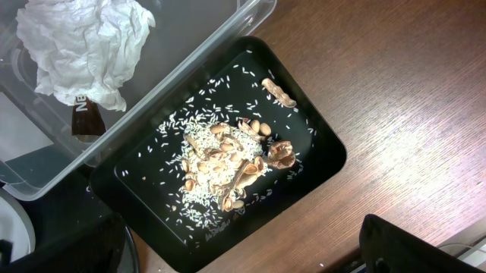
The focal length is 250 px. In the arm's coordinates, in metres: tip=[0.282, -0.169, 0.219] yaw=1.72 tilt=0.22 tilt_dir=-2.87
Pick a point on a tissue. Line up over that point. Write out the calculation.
Tissue: pixel (81, 35)
Where the gripper would land: (246, 126)
Error right in the picture ≈ -0.161 m
Error up in the picture ≈ 0.100 m
Picture right, in the arm's axes = (cos(yaw), sin(yaw)) = (cos(1.72), sin(1.72)) = (-0.149, 0.989)
Picture up, in the arm's axes = (-sin(yaw), cos(yaw)) = (-0.989, -0.149)
Move = error right · picture right + error up · picture up = -0.161 · (-0.149, 0.989) + 0.100 · (-0.989, -0.149) = (-0.075, -0.174) m
Goal = tip + move = (0.282, -0.169) + (-0.075, -0.174) = (0.207, -0.343) m
Length of the move = √((-0.075)² + (-0.174)²) = 0.189 m
Lined up already (within 0.02 m)? 0.189 ≥ 0.02, so no
